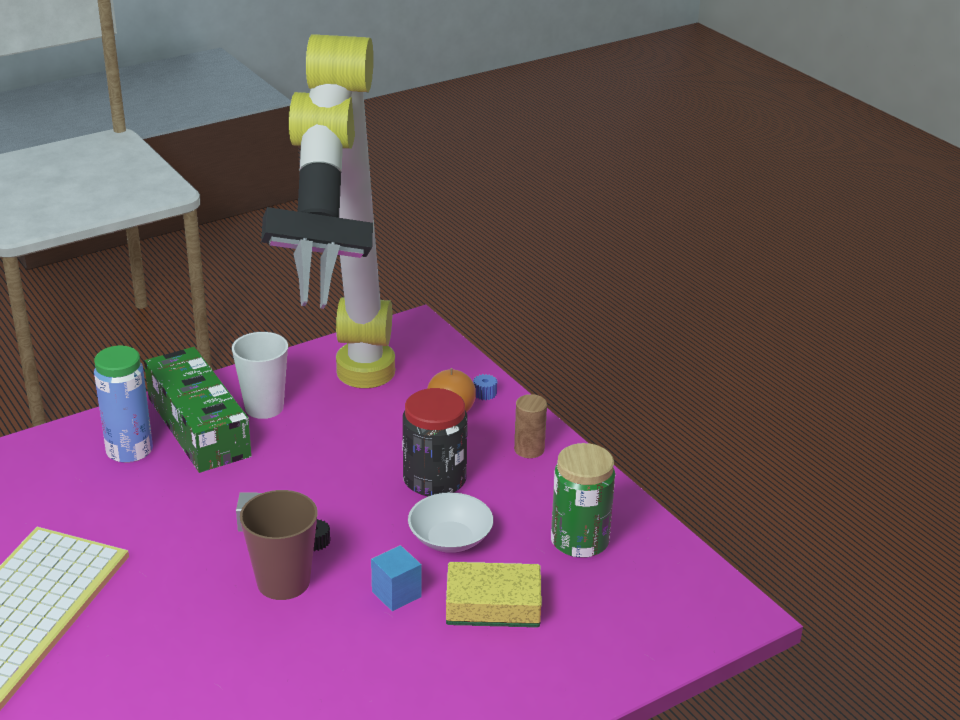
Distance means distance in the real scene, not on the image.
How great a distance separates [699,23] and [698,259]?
68.10 inches

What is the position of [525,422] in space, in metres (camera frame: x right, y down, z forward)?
(0.061, 0.084, 1.972)

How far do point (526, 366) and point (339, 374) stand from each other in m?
1.272

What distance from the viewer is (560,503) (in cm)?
179.9

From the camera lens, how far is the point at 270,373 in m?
2.022

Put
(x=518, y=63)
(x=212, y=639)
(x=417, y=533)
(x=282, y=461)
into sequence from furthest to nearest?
1. (x=518, y=63)
2. (x=282, y=461)
3. (x=417, y=533)
4. (x=212, y=639)

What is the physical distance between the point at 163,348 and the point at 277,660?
6.042 feet

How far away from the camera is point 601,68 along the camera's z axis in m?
4.880

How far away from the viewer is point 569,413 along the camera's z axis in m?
3.225

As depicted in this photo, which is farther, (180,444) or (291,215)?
(180,444)

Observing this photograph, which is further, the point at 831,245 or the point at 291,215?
the point at 831,245

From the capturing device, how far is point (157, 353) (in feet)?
11.130

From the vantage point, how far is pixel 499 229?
154.62 inches

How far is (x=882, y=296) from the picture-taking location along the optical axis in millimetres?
3672

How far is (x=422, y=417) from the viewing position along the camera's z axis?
186.8 cm

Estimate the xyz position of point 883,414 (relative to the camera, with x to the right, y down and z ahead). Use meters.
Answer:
(0.888, 0.120, 3.245)

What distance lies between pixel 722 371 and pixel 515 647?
69.97 inches

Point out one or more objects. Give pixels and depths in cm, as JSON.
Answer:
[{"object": "jar", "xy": [123, 404], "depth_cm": 192.1}, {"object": "cup", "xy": [280, 555], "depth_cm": 171.0}]
